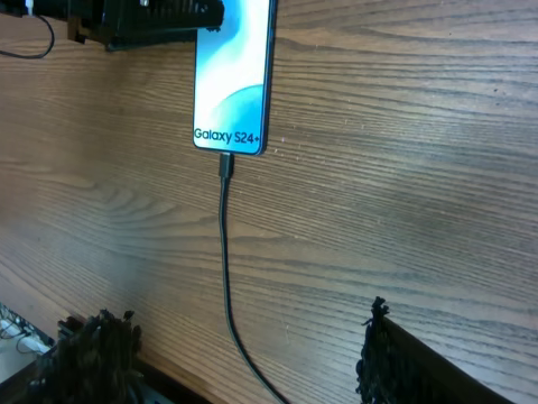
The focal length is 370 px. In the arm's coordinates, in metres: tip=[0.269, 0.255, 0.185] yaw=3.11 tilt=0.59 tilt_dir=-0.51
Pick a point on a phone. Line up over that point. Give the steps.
Phone: pixel (234, 49)
Where the gripper would land: (391, 210)
Offset right in the image ≈ -0.129 m
Offset up in the image ≈ 0.122 m
Image right, in the arm's axes = (cos(yaw), sin(yaw)) = (cos(3.11), sin(3.11)) = (-1.000, 0.032)
Image up, in the arm's axes = (-sin(yaw), cos(yaw)) = (-0.032, -1.000)
Move = offset right * image right + offset up * image up = -0.129 * (-1.000, 0.032) + 0.122 * (-0.032, -1.000) = (0.125, -0.126) m
Target = tip + move = (0.269, 0.255) + (0.125, -0.126) = (0.394, 0.129) m
Distance to move = sqrt(0.125^2 + (-0.126)^2) = 0.177 m
Lined up already (within 0.02 m)? 0.177 >= 0.02, so no
